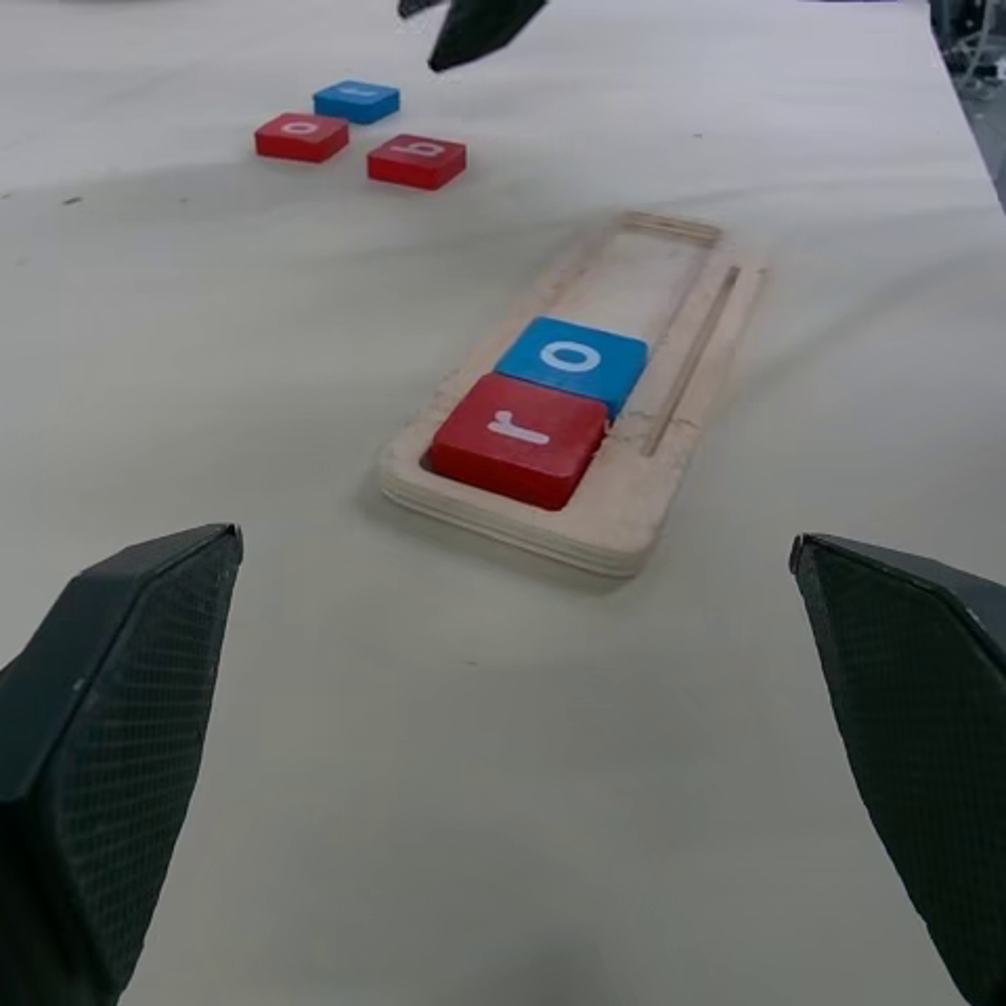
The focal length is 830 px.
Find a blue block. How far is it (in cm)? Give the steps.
Pixel: (583, 361)
Endpoints: (518, 337), (635, 381)
Size in pixels = √((635 − 518)² + (381 − 337)²) = 125 px
True size ≈ 3.1 cm
Distance from the camera = focal length × true size ÷ size in pixels = 830 × 3.1 ÷ 125 = 20.6 cm
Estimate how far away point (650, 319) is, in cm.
24.7
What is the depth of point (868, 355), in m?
0.245
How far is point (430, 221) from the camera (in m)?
0.311
